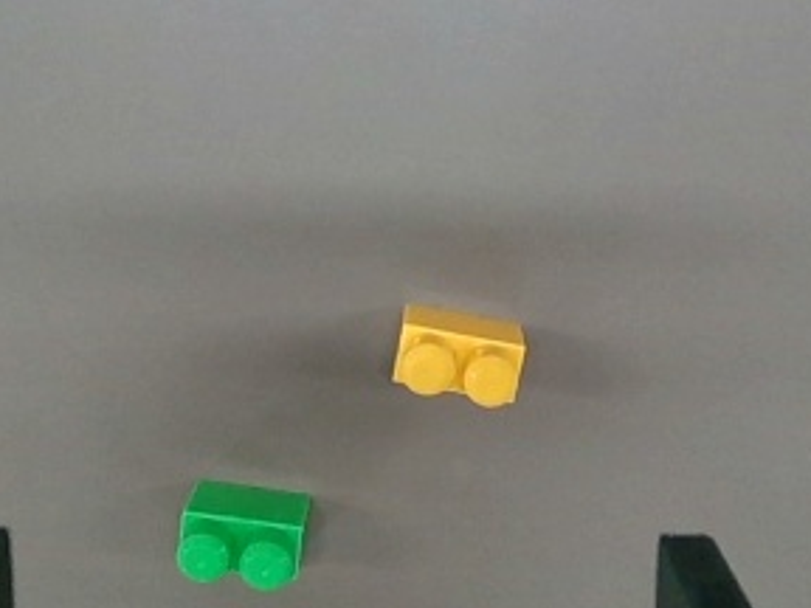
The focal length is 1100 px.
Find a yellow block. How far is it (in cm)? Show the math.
Location: (451, 350)
Endpoints: (398, 347), (523, 368)
Span in pixels = sqrt((523 - 398)^2 + (368 - 347)^2) = 127 px
Actual span: about 6.3 cm
Depth = focal length * actual span / span in pixels = 1100 * 6.3 / 127 = 54.6 cm
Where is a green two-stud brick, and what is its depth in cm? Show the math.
Location: (240, 527)
Endpoints: (180, 527), (303, 544)
Span in pixels = sqrt((303 - 180)^2 + (544 - 527)^2) = 124 px
Actual span: about 6.3 cm
Depth = focal length * actual span / span in pixels = 1100 * 6.3 / 124 = 55.9 cm
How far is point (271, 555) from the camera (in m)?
0.55
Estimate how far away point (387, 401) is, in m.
0.59
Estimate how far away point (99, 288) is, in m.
0.58
